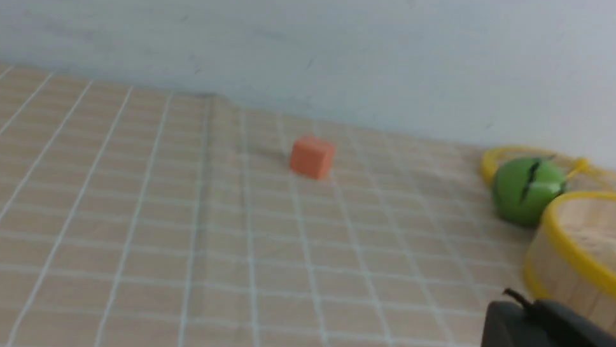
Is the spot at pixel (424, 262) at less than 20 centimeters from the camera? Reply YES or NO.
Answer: NO
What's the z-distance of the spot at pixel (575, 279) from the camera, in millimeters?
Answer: 444 millimeters
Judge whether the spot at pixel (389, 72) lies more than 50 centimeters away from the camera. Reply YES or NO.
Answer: YES
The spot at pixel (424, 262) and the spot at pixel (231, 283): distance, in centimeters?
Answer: 20 centimeters
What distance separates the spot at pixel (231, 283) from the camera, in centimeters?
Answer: 43 centimeters
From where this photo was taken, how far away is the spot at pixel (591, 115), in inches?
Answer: 32 inches
